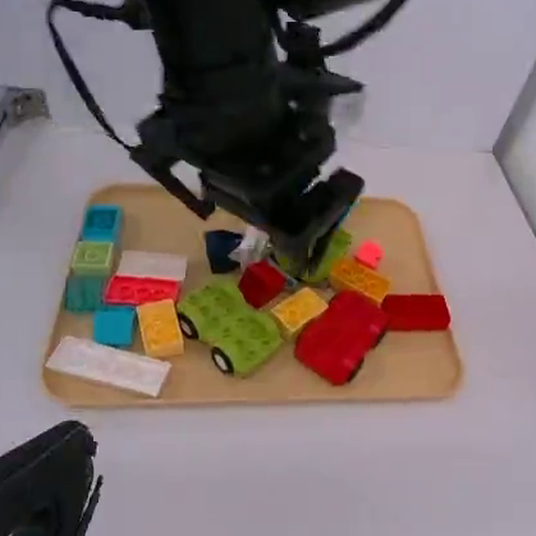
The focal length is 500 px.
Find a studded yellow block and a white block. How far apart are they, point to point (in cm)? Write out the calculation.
Studded yellow block: at (163, 339), depth ≈ 44.1 cm
White block: at (79, 358), depth ≈ 42.4 cm
Difference across the image ≈ 6.7 cm
Depth difference = 44.1 - 42.4 = 1.7 cm
Total distance = √(difference across the image² + depth difference²) = √(6.7² + 1.7²) = 6.9 cm
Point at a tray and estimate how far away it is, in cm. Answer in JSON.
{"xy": [415, 365], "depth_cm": 49.3}
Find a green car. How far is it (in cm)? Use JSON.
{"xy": [216, 317], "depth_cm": 46.2}
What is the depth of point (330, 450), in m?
0.42
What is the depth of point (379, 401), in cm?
46.4
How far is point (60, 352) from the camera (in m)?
0.42
